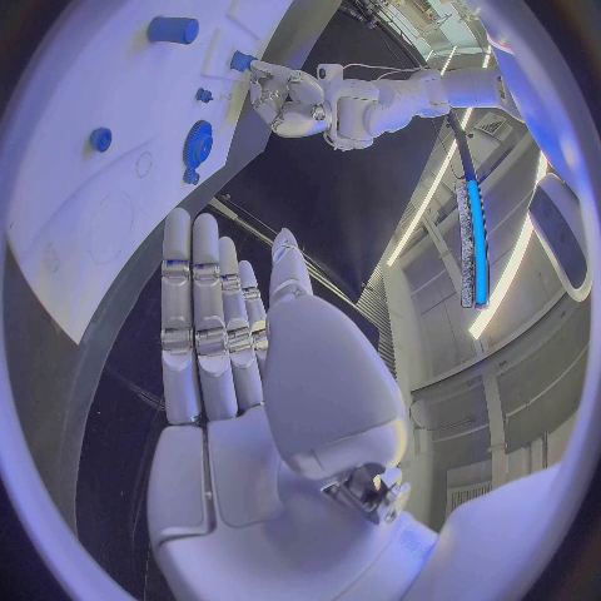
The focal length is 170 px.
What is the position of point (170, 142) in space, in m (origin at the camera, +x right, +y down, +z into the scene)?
(-0.151, -0.155, 0.138)

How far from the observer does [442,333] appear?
6.395ft

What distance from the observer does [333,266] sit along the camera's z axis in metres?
1.318

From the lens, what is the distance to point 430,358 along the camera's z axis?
1.987 m

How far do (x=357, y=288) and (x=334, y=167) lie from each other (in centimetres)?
82.7

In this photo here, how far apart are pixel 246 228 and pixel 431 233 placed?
2.689 meters

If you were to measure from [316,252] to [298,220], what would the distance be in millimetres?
236

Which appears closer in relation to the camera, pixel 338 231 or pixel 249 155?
pixel 249 155

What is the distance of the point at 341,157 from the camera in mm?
945

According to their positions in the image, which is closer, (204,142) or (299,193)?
(204,142)

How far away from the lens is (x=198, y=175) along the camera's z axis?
21.7 cm

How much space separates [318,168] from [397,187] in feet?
2.151

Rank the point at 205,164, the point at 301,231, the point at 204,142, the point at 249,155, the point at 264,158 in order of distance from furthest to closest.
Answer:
the point at 301,231 > the point at 264,158 > the point at 249,155 > the point at 205,164 > the point at 204,142

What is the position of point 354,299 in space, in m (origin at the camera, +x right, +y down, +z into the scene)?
(0.509, 0.000, 1.369)

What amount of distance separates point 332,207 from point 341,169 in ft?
0.725

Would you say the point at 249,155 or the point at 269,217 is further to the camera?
the point at 269,217

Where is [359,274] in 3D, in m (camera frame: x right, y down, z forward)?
(0.568, -0.174, 1.396)

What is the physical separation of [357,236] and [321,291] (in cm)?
52.3

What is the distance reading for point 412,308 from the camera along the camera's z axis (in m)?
2.234

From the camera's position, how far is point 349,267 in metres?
1.348

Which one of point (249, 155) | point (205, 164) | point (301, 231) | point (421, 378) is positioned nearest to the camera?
point (205, 164)

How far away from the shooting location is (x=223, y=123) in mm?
234

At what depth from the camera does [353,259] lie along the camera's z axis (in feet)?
4.334
